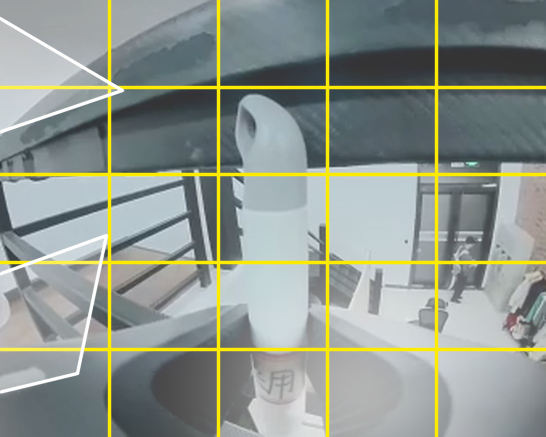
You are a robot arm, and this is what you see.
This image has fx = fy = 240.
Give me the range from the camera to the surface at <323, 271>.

Around 4.72 metres.

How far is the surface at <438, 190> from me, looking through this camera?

I'd say 4.70 metres.

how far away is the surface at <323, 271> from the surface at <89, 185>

Around 4.09 metres.

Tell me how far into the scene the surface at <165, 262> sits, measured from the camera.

Roughly 1.15 metres from the viewpoint.

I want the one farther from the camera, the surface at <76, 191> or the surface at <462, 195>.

It would be the surface at <462, 195>.

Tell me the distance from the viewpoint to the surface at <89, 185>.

About 1.83 metres from the camera.

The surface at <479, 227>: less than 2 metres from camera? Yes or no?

no

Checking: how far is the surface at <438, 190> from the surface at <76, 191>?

Roughly 6.13 metres in a straight line.

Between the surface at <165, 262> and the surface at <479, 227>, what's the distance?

About 6.31 metres.

